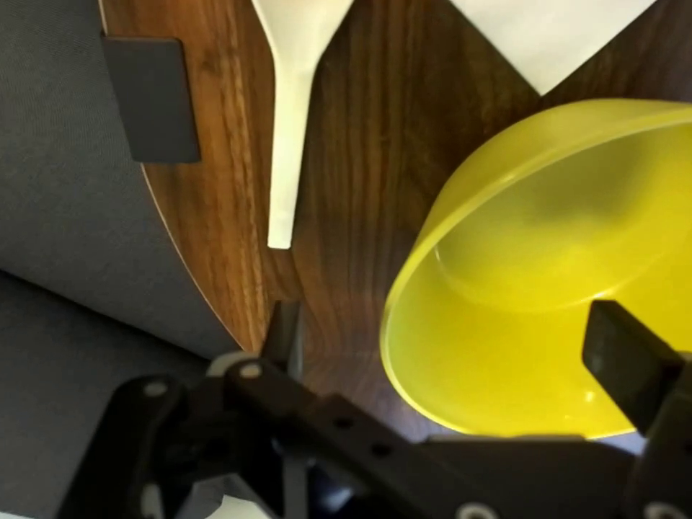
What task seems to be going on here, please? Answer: Apparently grasping or moving a yellow bowl.
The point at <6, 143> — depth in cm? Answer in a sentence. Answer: The camera is separated from the point at <6, 143> by 91.3 centimeters.
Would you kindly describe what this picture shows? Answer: A black gripper is at a yellow bowl on a brown wooden table, with a pale utensil, a white sheet-like item and a dark rectangular object nearby, and dark grey upholstery beside the table.
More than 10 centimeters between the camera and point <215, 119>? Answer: yes
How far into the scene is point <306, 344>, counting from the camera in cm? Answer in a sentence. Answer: Point <306, 344> is at a depth of 30.5 centimeters.
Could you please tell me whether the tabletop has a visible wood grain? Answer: Yes, it does.
